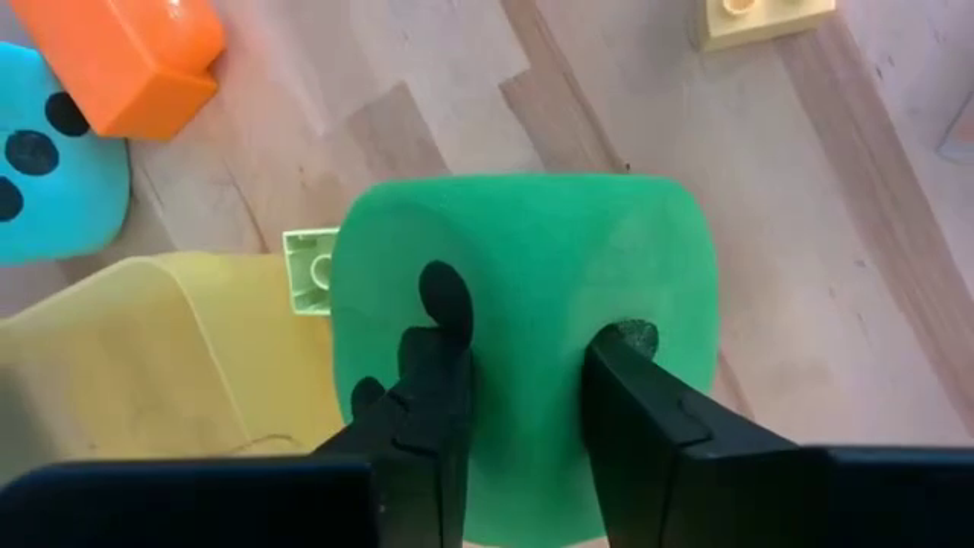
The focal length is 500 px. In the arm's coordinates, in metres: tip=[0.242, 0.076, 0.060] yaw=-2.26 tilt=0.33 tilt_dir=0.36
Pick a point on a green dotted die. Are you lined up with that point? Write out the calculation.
Green dotted die: pixel (524, 311)
Spot straight below the gripper: (532, 357)
Gap right in the picture ≈ 0.002 m
Gap up in the picture ≈ 0.016 m
Picture right, in the arm's axes = (cos(yaw), sin(yaw)) = (cos(-2.26), sin(-2.26)) = (-0.636, -0.772)
Picture up, in the arm's axes = (-sin(yaw), cos(yaw)) = (0.772, -0.636)
Move = gap right * picture right + gap up * picture up = 0.002 * (-0.636, -0.772) + 0.016 * (0.772, -0.636) = (0.011, -0.012) m
New position = tip + move = (0.242, 0.076) + (0.011, -0.012) = (0.253, 0.064) m
Length of the move = sqrt(0.011^2 + (-0.012)^2) = 0.016 m
Lined up (within 0.02 m)? 0.016 < 0.02, so yes
